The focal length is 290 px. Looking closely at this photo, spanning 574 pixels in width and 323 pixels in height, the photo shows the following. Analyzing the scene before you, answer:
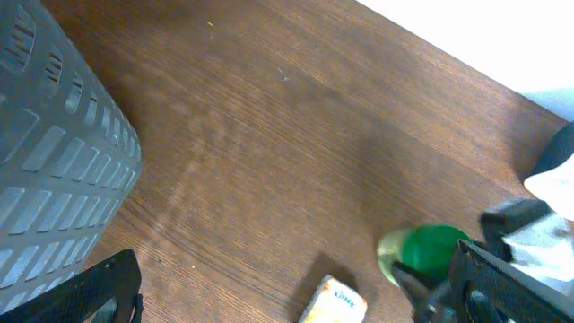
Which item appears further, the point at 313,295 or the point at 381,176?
the point at 381,176

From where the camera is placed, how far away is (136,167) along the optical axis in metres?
0.32

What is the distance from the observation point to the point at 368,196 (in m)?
0.36

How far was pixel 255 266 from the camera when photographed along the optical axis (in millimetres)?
331

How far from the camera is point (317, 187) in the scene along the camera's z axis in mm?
360

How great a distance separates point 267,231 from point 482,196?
11.30 inches

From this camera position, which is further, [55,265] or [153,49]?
[153,49]

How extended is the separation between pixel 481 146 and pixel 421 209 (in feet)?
0.43

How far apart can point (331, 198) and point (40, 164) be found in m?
0.28

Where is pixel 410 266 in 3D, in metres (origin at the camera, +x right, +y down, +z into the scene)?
(0.115, 0.099, 0.272)

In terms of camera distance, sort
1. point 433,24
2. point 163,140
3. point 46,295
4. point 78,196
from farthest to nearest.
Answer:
point 433,24
point 163,140
point 78,196
point 46,295

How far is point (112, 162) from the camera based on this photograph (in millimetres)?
246

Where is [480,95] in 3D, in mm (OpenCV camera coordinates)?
(279, -96, 418)

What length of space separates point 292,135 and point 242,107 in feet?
0.24

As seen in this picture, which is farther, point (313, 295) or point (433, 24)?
point (433, 24)

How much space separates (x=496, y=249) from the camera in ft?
0.64

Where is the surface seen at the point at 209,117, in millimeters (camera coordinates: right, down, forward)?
(-98, -55, 364)

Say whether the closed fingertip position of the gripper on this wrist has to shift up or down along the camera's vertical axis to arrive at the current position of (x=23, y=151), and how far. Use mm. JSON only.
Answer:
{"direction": "up", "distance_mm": 39}

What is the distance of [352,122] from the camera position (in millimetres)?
385

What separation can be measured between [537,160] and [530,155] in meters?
0.01

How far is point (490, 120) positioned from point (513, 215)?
0.910 ft

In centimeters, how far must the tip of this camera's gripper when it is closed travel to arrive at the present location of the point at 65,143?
15.9

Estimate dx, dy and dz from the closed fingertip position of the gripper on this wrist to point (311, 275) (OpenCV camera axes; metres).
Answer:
(0.029, 0.098, 0.241)

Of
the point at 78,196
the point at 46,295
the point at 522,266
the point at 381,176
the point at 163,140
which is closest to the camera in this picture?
the point at 46,295

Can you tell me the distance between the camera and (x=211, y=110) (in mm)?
366

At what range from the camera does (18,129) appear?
13.4cm

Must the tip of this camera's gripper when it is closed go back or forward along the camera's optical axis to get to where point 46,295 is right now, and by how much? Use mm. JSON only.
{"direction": "back", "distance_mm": 29}
